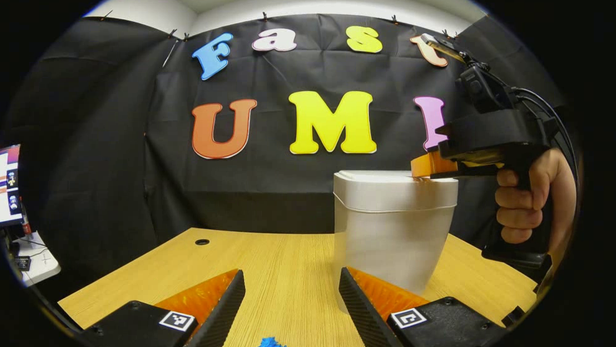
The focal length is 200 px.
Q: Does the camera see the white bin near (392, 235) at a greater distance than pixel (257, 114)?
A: Nope.
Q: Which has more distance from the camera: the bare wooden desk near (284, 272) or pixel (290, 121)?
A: pixel (290, 121)
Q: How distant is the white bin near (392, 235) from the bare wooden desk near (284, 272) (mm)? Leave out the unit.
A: 309
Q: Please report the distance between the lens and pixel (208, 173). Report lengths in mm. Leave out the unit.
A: 715
